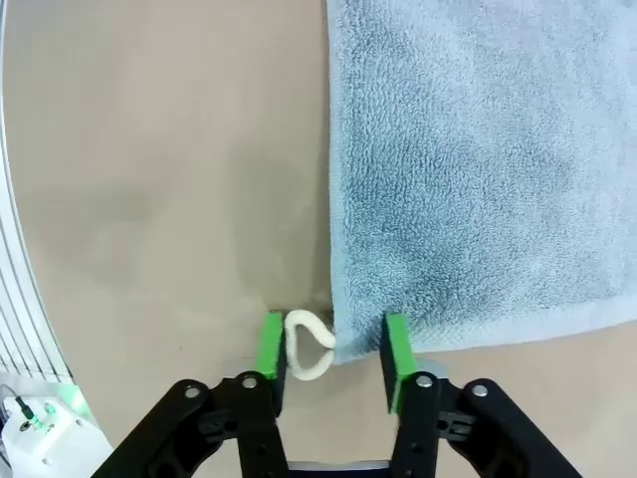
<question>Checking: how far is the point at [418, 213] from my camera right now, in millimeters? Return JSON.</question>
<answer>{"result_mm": 135}</answer>
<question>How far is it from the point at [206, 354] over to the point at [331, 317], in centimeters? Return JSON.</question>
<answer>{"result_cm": 6.2}</answer>
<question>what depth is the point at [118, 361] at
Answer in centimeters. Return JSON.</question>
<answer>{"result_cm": 16.2}</answer>
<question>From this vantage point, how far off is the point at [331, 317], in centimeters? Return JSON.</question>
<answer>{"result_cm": 15.1}</answer>
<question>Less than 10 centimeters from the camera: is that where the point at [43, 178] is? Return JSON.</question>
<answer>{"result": false}</answer>
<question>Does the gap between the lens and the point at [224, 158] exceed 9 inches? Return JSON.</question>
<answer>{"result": false}</answer>
